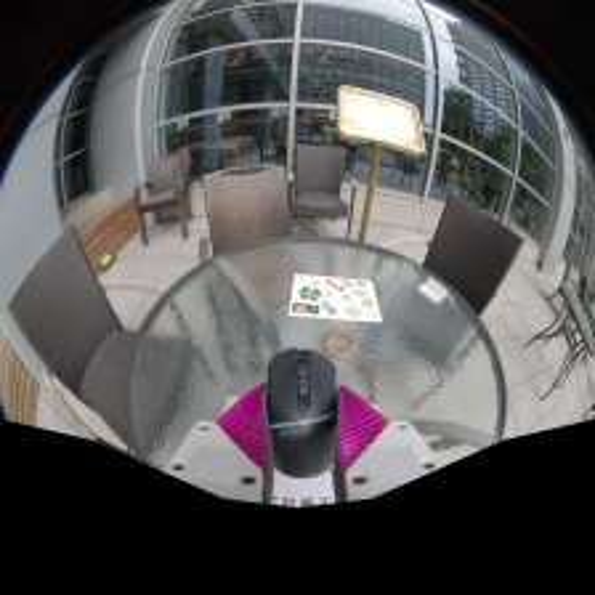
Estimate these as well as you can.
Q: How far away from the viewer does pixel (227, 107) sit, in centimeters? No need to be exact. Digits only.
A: 194
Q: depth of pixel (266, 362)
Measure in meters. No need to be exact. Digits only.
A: 0.43
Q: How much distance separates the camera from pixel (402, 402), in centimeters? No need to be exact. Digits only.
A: 37
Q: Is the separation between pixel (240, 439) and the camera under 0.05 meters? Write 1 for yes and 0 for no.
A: 0
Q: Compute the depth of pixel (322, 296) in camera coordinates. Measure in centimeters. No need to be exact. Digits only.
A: 58
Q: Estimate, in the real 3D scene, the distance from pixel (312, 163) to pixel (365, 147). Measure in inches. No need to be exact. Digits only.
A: 36
